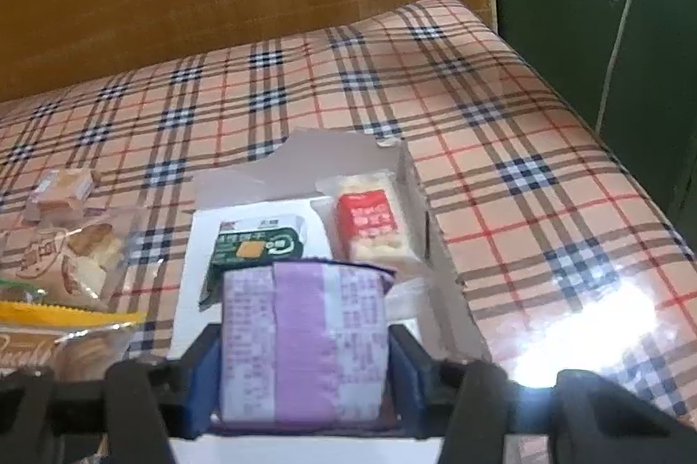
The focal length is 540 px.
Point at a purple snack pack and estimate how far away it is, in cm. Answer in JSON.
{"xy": [302, 325], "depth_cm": 13.1}
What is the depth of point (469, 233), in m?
0.35
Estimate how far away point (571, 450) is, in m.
0.06
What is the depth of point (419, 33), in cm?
61.3
